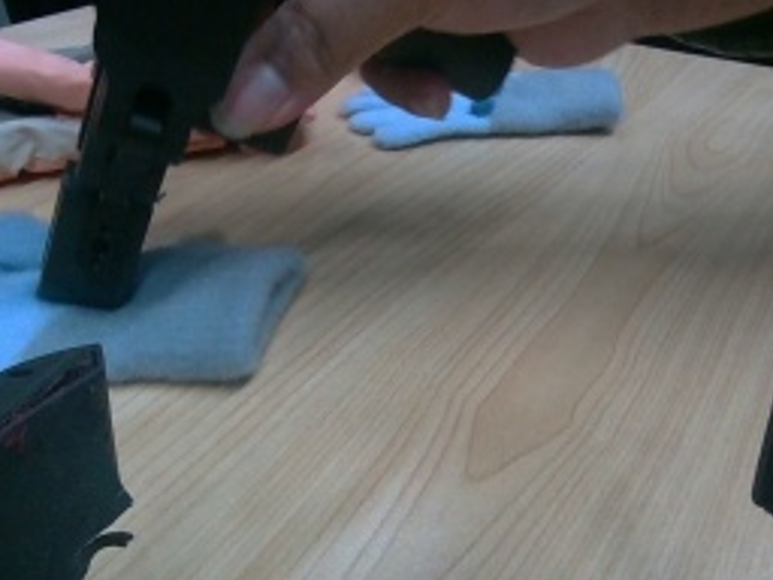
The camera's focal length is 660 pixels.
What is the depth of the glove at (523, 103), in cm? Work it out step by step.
Real span ≈ 13.0 cm
Edges: (349, 118), (620, 96)
Span in pixels = sqrt((620 - 349)^2 + (118 - 96)^2) = 272 px
Distance = focal length * real span / span in pixels = 660 * 13.0 / 272 = 31.5 cm
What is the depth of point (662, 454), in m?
0.163
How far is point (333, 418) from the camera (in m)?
0.173
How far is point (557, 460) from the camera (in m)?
0.162
